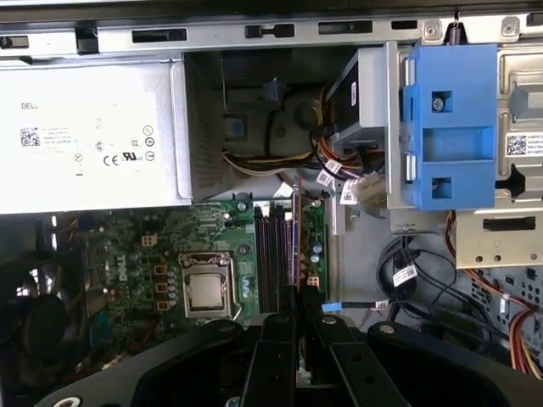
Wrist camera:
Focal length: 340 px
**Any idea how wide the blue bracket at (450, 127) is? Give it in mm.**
It measures about 46 millimeters.

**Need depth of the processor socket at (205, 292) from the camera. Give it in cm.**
Approximately 33.0 centimeters.

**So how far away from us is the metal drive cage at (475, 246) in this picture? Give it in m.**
Around 0.182 meters.

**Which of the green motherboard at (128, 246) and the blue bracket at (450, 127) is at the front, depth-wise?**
It's the blue bracket.

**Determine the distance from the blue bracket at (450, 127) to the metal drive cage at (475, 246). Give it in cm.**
Looks like 6.7 centimeters.

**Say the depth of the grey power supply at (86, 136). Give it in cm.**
Around 18.0 centimeters.

